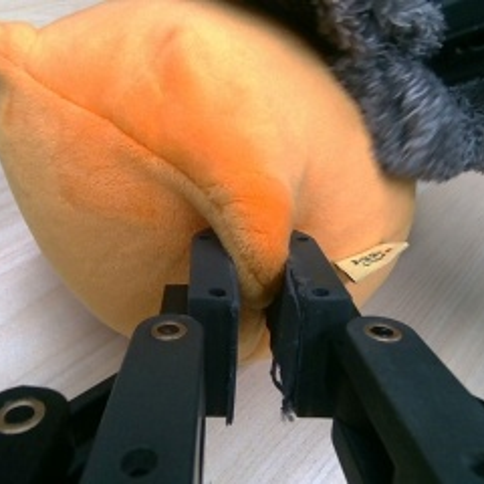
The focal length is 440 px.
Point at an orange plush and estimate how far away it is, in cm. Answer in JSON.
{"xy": [178, 126], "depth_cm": 10.0}
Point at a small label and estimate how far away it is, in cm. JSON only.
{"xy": [361, 265], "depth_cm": 11.8}
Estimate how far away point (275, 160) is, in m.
0.09
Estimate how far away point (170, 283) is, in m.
0.11
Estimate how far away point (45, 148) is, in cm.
9.5
